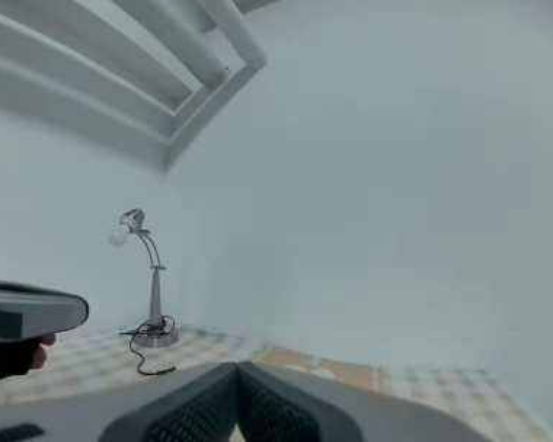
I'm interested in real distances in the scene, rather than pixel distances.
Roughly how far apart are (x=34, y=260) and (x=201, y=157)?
0.749m

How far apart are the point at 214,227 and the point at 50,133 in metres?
0.708

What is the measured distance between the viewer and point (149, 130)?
3.019ft

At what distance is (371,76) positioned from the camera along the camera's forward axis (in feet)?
2.328

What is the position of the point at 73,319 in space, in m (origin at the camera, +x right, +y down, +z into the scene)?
(-0.158, 0.074, 0.114)

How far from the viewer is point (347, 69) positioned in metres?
0.748

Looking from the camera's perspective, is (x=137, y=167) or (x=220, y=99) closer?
(x=137, y=167)

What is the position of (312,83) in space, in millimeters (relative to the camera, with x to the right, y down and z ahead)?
(146, -518, 787)

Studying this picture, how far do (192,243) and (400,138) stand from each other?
0.815m

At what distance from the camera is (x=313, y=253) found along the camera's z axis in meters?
0.658

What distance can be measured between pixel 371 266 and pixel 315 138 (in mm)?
444

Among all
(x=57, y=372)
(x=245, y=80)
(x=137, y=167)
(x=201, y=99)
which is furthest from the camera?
(x=201, y=99)

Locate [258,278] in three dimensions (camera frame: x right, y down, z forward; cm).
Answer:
(-5.7, 18.9, 70.1)

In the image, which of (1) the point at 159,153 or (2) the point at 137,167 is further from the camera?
(1) the point at 159,153

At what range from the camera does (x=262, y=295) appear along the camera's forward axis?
0.683 meters

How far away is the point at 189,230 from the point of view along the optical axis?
85.0cm

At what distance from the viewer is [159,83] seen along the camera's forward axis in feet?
3.071

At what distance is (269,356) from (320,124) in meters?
0.758

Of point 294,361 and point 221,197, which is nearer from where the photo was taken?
point 294,361

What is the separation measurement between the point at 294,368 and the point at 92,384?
1.578ft

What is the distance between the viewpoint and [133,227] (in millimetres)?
476

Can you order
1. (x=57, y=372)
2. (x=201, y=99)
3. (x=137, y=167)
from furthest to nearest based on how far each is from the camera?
(x=201, y=99), (x=137, y=167), (x=57, y=372)

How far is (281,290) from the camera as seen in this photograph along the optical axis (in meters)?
0.666
